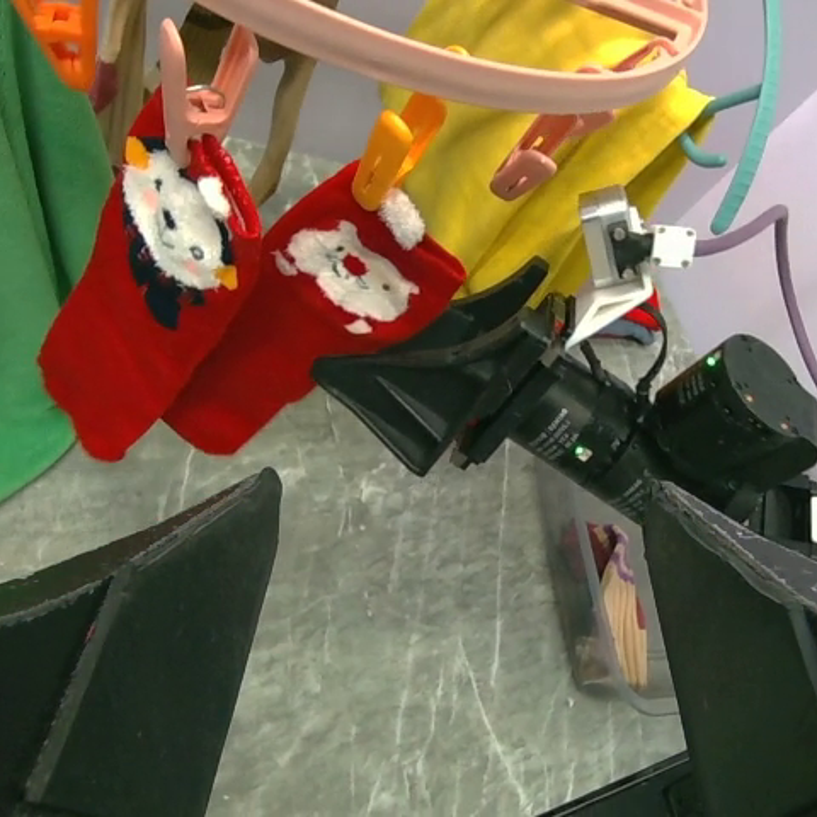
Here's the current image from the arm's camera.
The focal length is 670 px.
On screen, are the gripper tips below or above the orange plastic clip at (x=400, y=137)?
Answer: Below.
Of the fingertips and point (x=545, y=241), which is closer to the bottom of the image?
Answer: The fingertips.
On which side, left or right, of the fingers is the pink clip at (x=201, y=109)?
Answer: Left.
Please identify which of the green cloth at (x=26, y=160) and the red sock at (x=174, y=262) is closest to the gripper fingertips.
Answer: The red sock.
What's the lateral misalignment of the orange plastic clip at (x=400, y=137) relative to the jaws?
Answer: 2.8 centimeters to the left.
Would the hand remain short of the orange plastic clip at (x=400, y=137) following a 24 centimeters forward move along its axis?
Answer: Nope.
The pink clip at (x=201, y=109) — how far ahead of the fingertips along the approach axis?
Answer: 15.6 centimeters.
